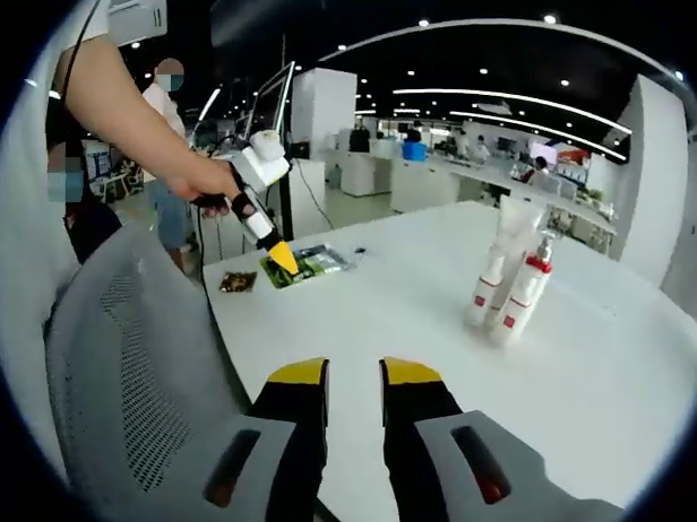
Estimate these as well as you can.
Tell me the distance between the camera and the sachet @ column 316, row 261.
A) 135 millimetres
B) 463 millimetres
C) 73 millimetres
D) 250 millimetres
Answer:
B
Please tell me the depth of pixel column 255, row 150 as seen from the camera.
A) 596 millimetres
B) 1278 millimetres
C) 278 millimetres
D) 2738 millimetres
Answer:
C
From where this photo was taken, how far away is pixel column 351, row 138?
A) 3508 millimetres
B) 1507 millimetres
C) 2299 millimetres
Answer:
A
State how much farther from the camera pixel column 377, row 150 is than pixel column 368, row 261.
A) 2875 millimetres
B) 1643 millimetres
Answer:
A
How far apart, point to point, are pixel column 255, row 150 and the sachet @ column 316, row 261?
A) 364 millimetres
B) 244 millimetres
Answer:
B
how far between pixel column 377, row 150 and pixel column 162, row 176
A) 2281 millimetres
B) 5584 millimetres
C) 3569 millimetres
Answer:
C
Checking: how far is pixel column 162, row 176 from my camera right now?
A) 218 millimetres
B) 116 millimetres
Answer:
A
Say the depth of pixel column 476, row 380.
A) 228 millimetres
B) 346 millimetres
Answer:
A
